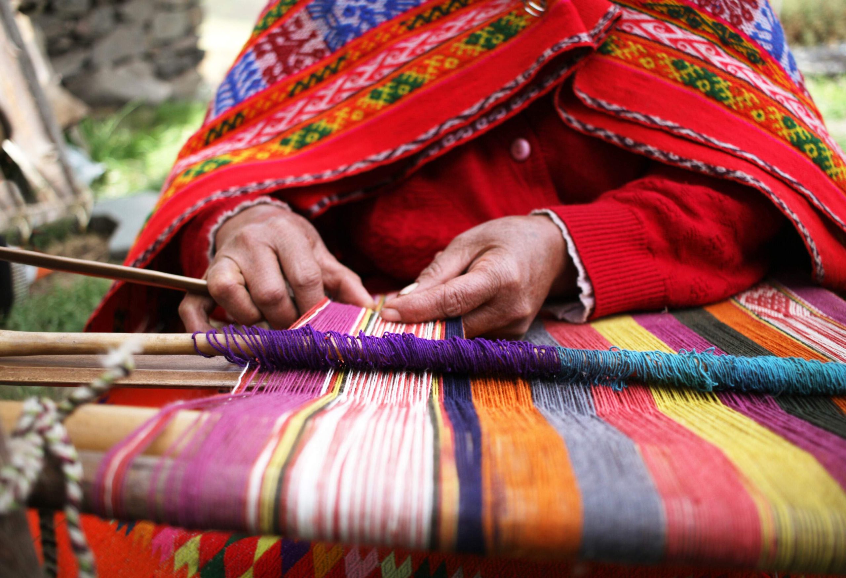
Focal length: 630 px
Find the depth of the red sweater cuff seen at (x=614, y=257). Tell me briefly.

Looks like 48.9 cm.

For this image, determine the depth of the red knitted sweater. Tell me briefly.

It's about 51.5 cm away.

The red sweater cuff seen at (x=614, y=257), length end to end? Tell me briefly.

Maybe 9.3 cm.

